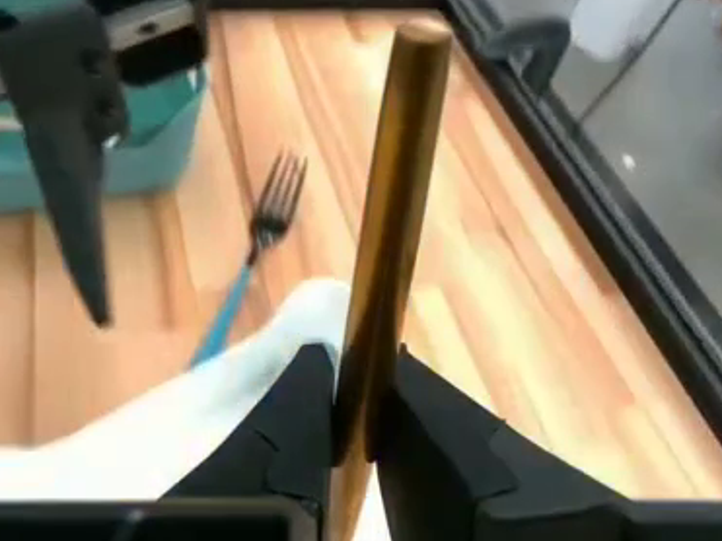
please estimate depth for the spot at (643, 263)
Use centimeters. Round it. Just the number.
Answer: 47
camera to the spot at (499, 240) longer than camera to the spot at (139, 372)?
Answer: yes
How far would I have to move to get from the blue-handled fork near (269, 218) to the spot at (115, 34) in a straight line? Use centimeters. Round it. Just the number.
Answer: 25
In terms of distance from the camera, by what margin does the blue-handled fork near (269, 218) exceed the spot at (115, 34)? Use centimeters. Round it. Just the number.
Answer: 25
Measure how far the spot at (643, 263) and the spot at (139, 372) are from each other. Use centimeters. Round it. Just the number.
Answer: 35
